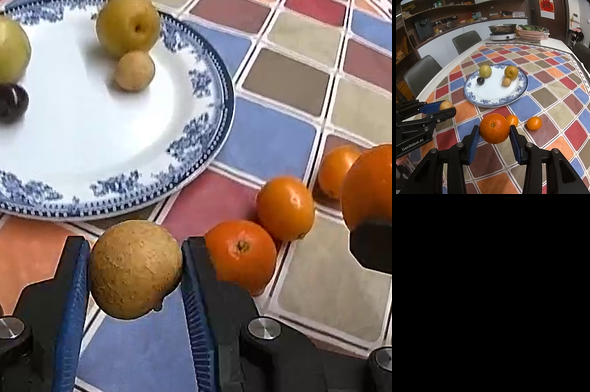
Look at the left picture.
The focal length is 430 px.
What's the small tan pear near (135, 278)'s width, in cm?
roughly 2.4cm
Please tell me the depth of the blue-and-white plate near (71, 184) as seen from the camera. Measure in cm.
roughly 23.8cm
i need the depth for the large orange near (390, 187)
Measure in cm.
roughly 12.4cm
